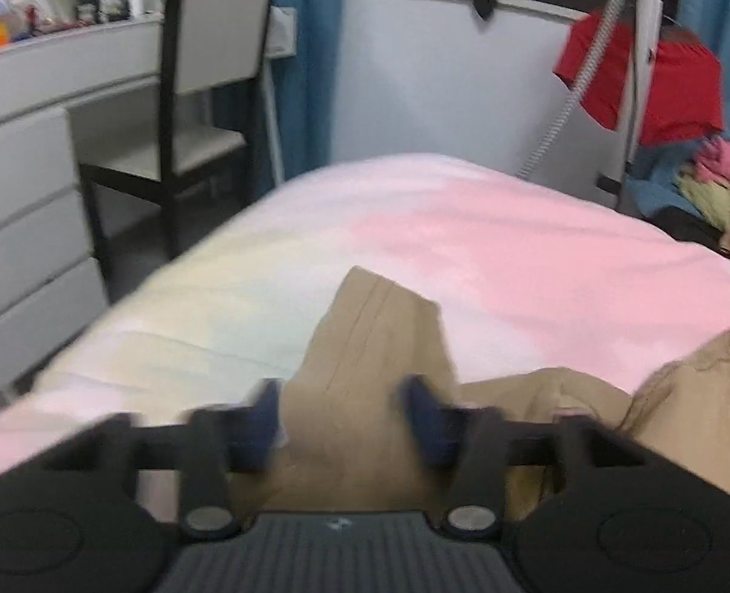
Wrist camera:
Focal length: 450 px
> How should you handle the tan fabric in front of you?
Pinch it gently by an edge and lift it slowly so it doesn't bunch up or snag.
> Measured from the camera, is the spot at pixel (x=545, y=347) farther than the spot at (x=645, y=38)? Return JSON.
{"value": false}
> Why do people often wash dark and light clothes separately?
Dye from dark clothes can run and stain the lighter ones.
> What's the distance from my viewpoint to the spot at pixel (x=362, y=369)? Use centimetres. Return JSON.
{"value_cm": 12.2}
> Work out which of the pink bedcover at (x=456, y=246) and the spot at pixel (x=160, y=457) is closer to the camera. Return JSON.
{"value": "spot at pixel (x=160, y=457)"}
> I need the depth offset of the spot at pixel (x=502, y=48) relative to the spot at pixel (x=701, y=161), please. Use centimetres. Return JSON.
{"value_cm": 35.2}
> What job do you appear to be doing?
Handling or folding clothing
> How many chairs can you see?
One
